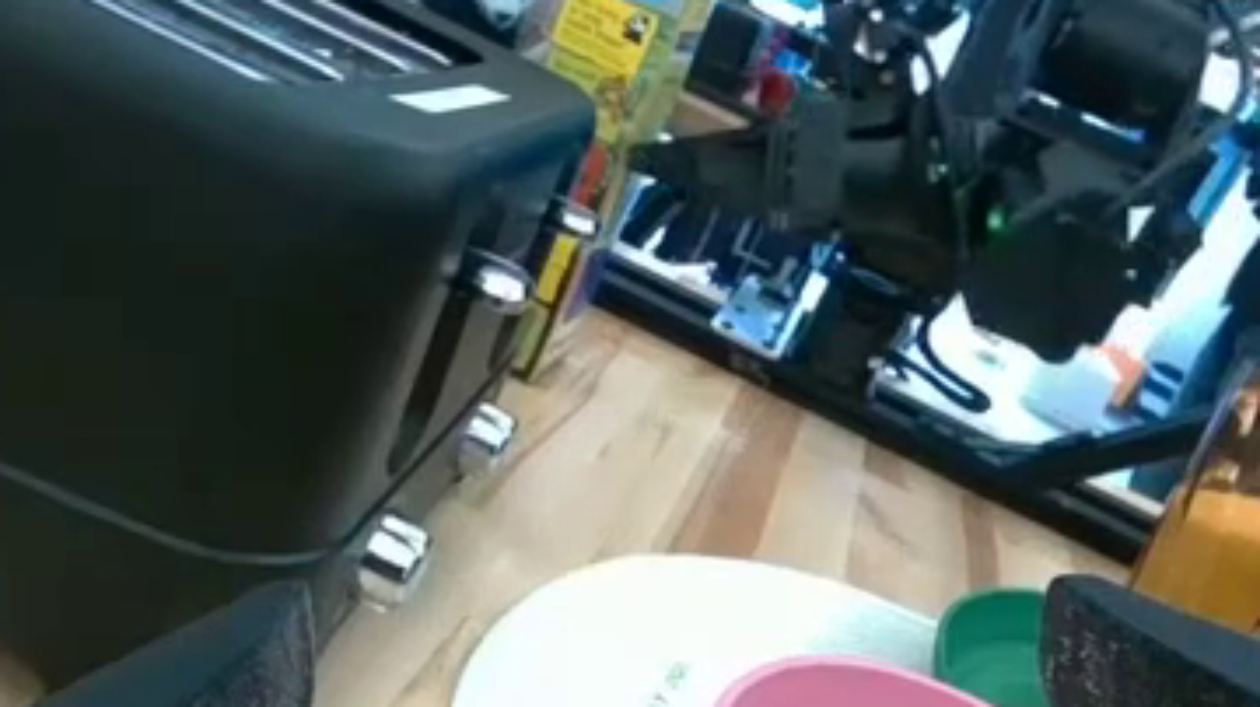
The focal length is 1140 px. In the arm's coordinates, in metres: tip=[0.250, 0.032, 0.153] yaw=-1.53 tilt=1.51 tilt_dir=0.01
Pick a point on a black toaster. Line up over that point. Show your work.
Black toaster: at (43, 215)
Where the gripper would land: below the image
Offset right in the image ≈ -0.117 m
Offset up in the image ≈ 0.145 m
Image right, in the arm's axes = (cos(yaw), sin(yaw)) = (cos(-1.53), sin(-1.53)) = (0.041, -0.999)
Image up, in the arm's axes = (-sin(yaw), cos(yaw)) = (0.999, 0.041)
Move = offset right × image right + offset up × image up = -0.117 × (0.041, -0.999) + 0.145 × (0.999, 0.041) = (0.140, 0.123) m
Goal = tip + move = (0.250, 0.032) + (0.140, 0.123) = (0.390, 0.155) m
Length of the move = √(0.140² + 0.123²) = 0.186 m
Lined up already (within 0.02 m)? 0.186 ≥ 0.02, so no
